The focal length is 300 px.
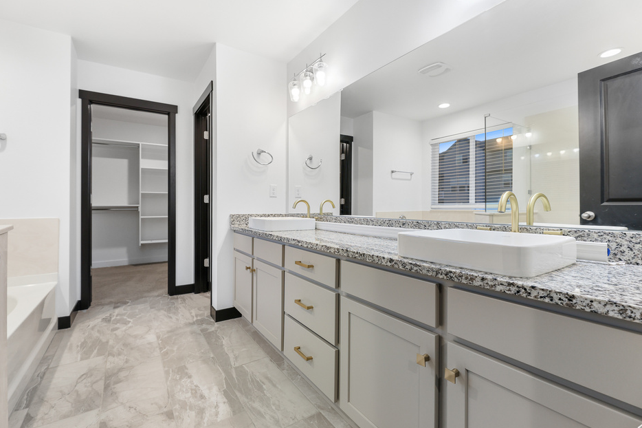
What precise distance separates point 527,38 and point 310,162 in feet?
5.77

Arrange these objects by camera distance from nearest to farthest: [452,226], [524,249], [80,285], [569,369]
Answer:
[569,369]
[524,249]
[452,226]
[80,285]

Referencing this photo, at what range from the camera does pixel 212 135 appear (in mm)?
2904

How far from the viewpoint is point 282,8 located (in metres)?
2.22

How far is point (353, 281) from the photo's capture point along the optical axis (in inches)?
49.3

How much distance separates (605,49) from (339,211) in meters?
1.67

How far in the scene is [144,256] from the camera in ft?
16.9

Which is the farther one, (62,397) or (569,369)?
(62,397)

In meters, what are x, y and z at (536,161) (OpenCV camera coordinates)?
(0.86, -0.21, 1.22)

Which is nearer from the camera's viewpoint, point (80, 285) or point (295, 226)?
point (295, 226)

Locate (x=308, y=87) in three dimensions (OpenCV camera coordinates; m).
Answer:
(-0.11, -1.08, 2.58)

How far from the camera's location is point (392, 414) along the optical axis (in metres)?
1.07

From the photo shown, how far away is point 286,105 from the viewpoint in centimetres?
302

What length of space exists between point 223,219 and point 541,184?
232 cm

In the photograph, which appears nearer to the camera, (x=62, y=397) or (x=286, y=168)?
(x=62, y=397)

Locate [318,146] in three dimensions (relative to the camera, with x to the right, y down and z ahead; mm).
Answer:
(-24, -575, 2582)

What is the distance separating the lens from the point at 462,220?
1.51m

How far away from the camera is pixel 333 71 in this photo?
241cm

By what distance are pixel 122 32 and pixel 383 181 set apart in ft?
8.33

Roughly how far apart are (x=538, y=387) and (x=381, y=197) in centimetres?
138

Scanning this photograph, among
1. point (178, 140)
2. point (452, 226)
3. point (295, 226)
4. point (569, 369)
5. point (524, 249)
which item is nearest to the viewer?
point (569, 369)

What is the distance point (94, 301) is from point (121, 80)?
2364 millimetres

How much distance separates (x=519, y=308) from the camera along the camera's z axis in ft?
2.41
